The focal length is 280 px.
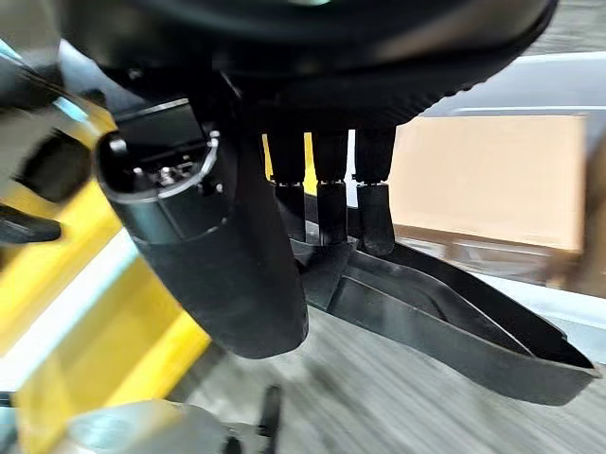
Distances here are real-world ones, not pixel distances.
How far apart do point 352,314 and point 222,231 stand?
86 mm

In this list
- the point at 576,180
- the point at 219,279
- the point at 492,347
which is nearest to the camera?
the point at 219,279

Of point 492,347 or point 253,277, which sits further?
point 492,347

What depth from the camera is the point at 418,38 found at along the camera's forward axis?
4.8cm

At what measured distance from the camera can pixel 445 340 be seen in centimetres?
12.9

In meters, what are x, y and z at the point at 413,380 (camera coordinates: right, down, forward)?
(0.274, 0.359, 0.698)

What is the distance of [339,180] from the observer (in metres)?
0.132

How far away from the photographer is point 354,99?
0.060m

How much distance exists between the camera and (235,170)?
0.061 m

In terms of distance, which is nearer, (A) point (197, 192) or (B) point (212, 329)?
(A) point (197, 192)

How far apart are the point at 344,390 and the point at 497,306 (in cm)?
67.4

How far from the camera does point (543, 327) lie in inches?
6.72

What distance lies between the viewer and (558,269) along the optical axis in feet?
1.341

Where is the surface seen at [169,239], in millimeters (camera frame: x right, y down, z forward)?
(-28, 1, 61)

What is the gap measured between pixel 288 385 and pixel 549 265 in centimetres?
65.8

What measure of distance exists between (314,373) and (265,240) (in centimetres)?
80.6

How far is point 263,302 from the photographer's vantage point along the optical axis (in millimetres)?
85

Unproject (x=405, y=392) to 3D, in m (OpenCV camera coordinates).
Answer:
(0.256, 0.388, 0.699)

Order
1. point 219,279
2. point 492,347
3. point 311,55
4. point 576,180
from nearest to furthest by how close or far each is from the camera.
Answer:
point 311,55
point 219,279
point 492,347
point 576,180

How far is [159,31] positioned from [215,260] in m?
0.044

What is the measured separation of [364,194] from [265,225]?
2.85 inches

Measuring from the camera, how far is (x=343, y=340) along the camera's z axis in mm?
792
